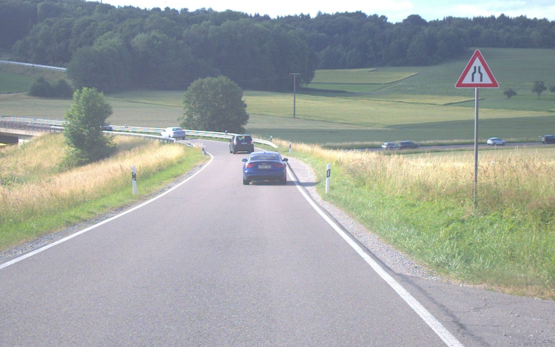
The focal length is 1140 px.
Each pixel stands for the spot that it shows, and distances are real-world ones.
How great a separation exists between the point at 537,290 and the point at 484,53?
12.0 meters

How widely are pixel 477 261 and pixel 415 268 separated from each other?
34.2 inches

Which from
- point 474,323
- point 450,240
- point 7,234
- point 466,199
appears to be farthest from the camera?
point 466,199

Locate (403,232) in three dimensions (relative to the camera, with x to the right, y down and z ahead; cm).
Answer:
(227, 107, 2064)

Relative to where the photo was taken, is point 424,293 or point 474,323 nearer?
point 474,323

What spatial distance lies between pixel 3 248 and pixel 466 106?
9145 millimetres

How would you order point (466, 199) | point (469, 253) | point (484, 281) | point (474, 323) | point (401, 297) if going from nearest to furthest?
point (474, 323) → point (401, 297) → point (484, 281) → point (469, 253) → point (466, 199)

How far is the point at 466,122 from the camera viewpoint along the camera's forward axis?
21729mm

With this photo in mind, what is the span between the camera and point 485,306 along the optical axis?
1131 centimetres

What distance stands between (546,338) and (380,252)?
849 cm

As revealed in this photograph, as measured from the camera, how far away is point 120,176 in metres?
45.0

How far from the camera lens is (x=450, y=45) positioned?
21884mm

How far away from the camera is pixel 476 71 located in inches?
855

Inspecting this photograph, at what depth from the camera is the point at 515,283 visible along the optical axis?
13043 millimetres

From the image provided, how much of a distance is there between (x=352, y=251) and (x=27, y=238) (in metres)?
5.96

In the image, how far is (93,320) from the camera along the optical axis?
10.3 metres

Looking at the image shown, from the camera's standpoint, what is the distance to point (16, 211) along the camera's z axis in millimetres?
24620

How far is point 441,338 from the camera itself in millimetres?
9313

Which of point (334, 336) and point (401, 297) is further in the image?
point (401, 297)

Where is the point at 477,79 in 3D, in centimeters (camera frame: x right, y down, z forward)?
(381, -177, 2172)

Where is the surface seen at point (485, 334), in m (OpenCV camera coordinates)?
(1.76, 1.36, 9.65)

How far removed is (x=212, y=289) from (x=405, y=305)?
8.01 feet

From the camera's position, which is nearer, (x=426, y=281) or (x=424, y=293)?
(x=424, y=293)
